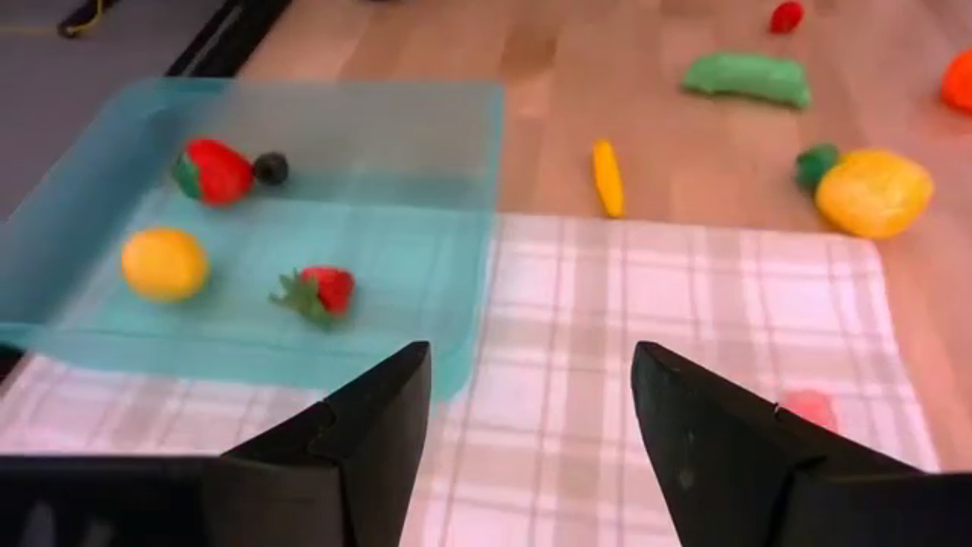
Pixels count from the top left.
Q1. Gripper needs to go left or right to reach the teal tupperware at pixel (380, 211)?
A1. Left.

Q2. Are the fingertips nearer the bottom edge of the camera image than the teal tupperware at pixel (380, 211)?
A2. Yes.

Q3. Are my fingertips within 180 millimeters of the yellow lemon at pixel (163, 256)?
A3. No.

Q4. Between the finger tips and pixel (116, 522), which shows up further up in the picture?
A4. The finger tips.

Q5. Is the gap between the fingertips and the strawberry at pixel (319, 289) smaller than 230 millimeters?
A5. Yes.

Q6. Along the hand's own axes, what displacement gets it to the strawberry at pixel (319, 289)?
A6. Left: 103 millimeters / down: 40 millimeters / forward: 150 millimeters.

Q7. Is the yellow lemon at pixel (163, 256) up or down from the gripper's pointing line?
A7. Down.

